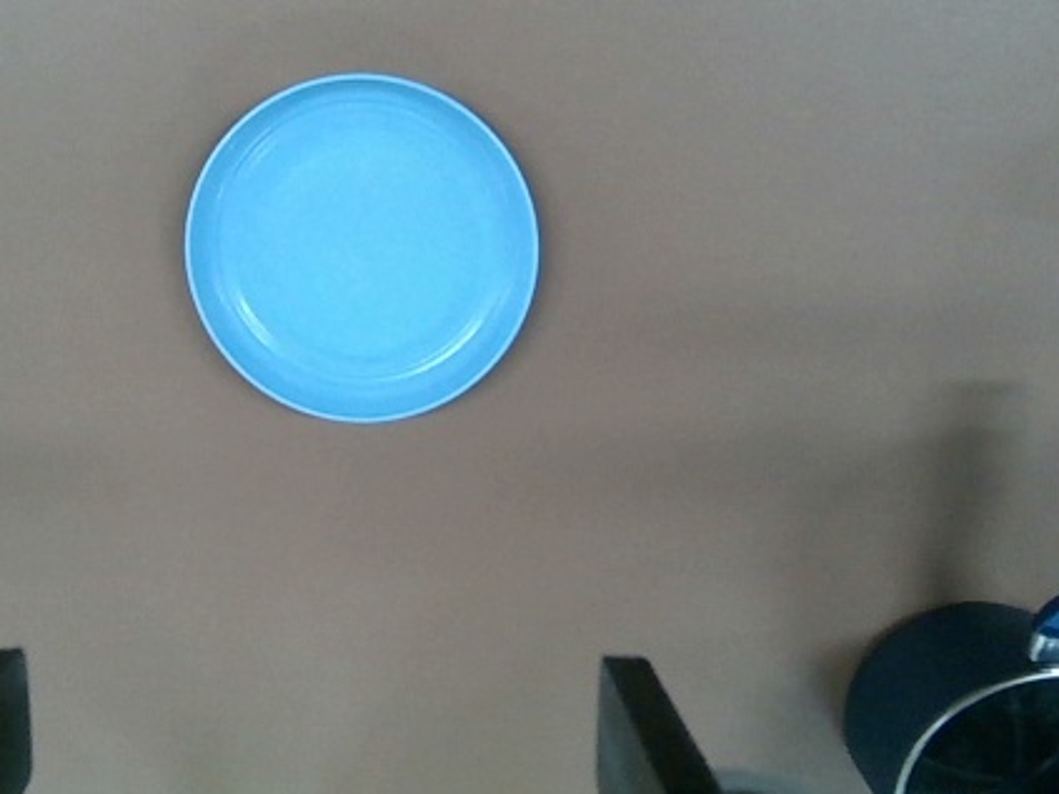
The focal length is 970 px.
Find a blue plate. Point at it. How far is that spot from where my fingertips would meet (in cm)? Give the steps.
Where the fingertips would meet: pixel (323, 680), depth ~ 16.4 cm
Blue plate: pixel (361, 246), depth ~ 56.7 cm
Forward = object depth - fingertip depth = 56.7 - 16.4 = 40.3 cm
Right of the fingertips ~ -0.4 cm
Down from the fingertips ~ -10.7 cm
Distance = sqrt(forward**2 + right**2 + down**2) = sqrt(40.3**2 + (-0.4)**2 + (-10.7)**2) = 41.7 cm
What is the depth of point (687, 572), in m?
0.62
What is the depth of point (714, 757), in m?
0.65
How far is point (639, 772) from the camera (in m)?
0.12
